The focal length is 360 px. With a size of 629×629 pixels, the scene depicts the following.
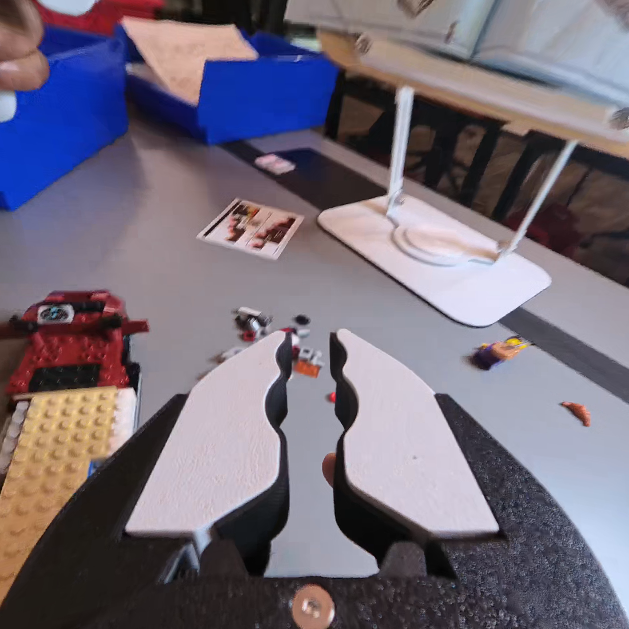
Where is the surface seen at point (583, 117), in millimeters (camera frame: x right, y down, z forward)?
(169, -120, 244)

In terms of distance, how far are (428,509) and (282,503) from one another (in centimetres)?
3.0

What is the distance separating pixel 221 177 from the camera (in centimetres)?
47.9

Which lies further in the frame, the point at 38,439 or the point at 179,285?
the point at 179,285

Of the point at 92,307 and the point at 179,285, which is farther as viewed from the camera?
the point at 179,285

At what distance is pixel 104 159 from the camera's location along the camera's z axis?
46.5cm

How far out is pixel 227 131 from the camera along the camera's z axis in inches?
22.15

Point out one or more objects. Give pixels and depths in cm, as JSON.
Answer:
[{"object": "white stand", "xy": [439, 263], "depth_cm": 37.7}]

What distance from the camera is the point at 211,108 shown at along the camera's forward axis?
523 millimetres

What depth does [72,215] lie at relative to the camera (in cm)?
36.1

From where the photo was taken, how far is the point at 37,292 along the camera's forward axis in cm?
27.1

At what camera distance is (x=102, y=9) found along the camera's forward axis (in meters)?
0.637

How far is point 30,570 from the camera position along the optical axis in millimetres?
52

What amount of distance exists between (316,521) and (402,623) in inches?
5.72

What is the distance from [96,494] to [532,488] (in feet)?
0.280

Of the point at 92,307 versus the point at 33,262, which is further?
the point at 33,262

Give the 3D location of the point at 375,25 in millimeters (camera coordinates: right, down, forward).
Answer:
(46, -216, 304)

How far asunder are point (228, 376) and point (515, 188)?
202.8cm
